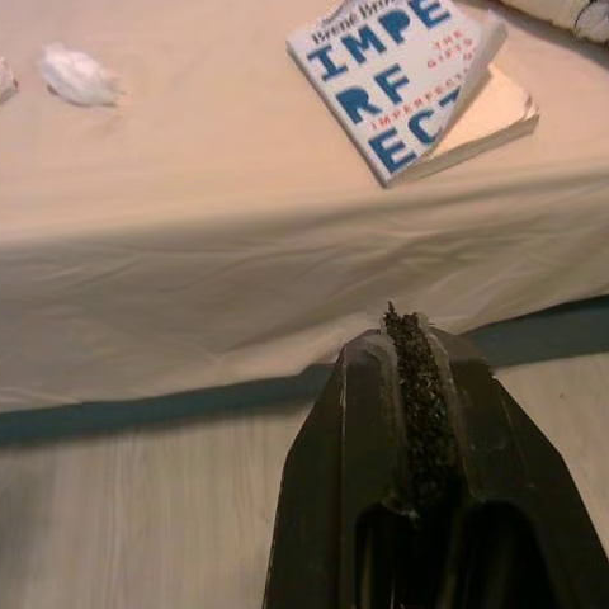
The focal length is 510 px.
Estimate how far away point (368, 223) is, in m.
0.386
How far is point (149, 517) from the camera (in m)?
0.690
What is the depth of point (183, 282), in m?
0.391
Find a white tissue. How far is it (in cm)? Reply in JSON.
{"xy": [74, 75], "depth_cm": 39.8}
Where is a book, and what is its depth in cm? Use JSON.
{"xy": [401, 70], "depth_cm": 40.1}
